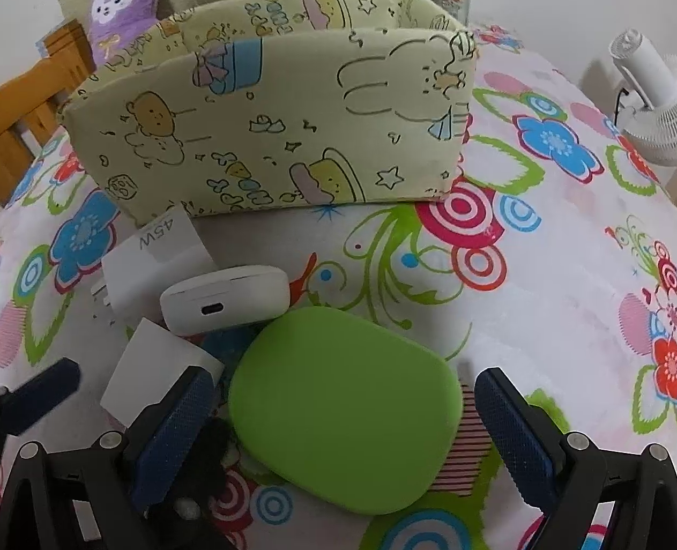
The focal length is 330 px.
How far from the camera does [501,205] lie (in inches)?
6.93

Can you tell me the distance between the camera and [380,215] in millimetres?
178

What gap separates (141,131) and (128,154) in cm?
2.0

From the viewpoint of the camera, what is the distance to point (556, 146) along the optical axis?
0.206 meters

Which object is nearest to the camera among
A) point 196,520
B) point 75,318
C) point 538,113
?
point 196,520

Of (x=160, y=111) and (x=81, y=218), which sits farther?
(x=81, y=218)

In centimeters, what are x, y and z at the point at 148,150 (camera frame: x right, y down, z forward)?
(-9.2, -6.0, 13.2)

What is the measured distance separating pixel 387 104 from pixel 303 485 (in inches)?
6.03

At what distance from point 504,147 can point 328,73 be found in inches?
6.21

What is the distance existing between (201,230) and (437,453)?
0.166 meters

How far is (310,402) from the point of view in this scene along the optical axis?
122 millimetres

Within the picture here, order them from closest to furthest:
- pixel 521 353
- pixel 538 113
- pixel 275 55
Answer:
pixel 275 55 → pixel 521 353 → pixel 538 113

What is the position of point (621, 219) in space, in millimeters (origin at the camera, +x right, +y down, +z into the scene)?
(199, -40, 166)

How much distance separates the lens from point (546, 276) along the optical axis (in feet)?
0.492

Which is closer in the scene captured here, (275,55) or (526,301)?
(275,55)

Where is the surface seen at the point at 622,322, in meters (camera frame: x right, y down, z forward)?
(0.156, 0.026, 0.131)

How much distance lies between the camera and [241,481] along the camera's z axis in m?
0.113

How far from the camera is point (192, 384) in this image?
0.317ft

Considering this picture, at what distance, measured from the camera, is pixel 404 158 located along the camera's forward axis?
0.481 feet

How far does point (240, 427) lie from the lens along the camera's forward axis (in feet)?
0.388

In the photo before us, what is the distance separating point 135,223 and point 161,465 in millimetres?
162

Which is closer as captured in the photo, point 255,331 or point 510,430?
point 510,430

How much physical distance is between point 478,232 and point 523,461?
0.125 metres
